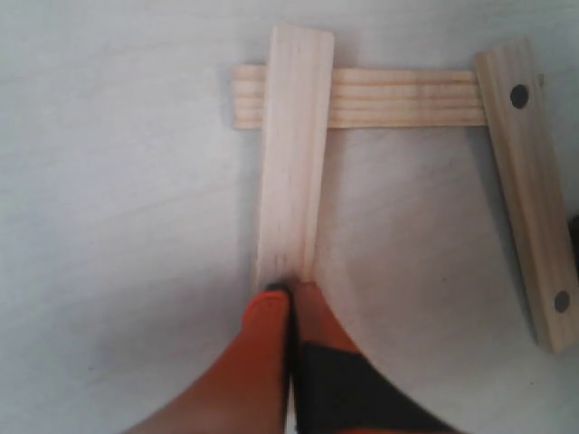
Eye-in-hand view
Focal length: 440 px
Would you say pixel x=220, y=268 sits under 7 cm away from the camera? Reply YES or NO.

NO.

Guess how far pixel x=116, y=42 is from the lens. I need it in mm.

Roughly 119 mm from the viewpoint.

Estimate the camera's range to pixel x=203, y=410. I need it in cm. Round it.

Depth: 6 cm.

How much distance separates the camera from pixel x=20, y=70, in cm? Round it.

It's 11 cm away.

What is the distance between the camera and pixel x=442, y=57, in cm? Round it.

The depth is 15 cm.

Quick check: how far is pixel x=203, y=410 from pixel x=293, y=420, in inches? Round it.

approx 3 in

